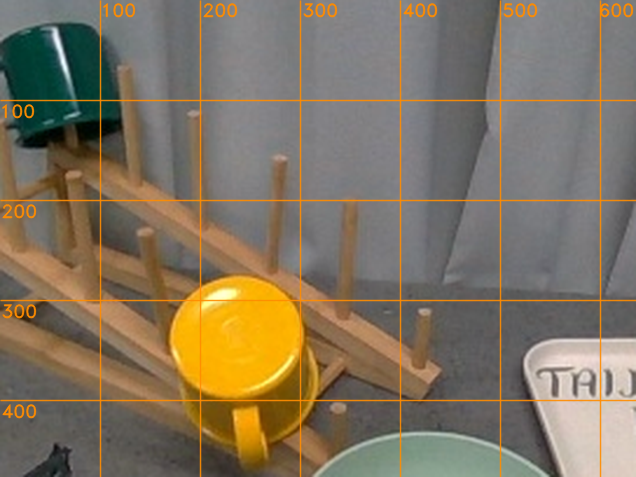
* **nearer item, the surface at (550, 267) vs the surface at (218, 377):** The surface at (218, 377)
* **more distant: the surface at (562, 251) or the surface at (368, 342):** The surface at (562, 251)
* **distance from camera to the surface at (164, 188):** 69 centimetres
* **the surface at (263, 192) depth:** 69 centimetres
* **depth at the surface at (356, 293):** 70 centimetres
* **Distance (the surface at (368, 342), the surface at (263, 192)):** 15 centimetres
